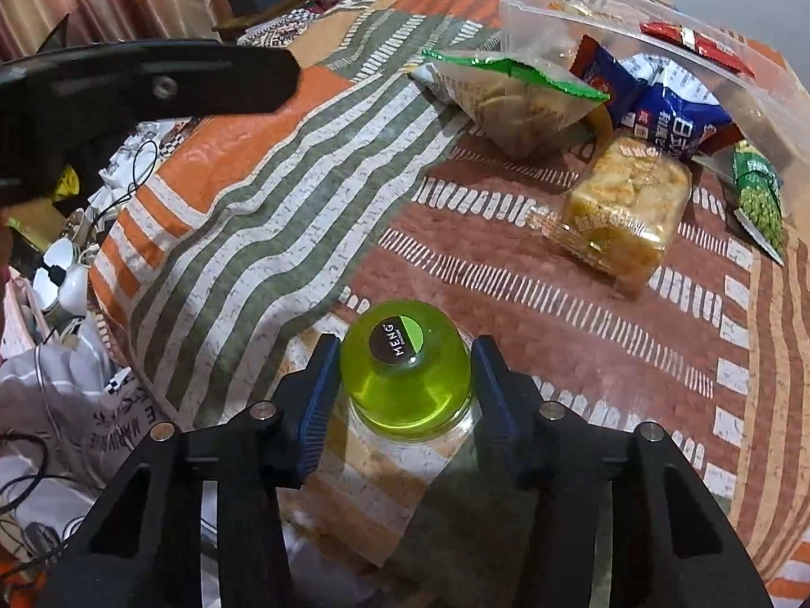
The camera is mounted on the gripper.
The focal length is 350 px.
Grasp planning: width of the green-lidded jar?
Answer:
approximately 4.0 centimetres
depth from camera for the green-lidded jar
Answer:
approximately 9.5 centimetres
